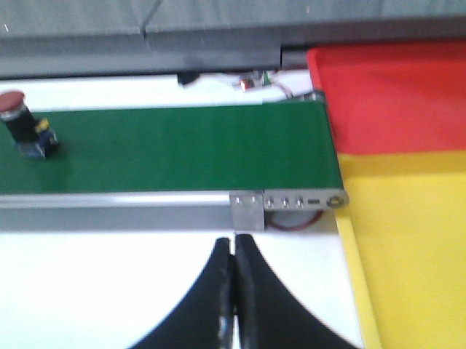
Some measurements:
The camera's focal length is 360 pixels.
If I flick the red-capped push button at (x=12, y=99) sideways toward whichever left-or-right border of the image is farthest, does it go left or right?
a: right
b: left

a

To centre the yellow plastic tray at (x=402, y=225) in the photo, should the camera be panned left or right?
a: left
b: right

b

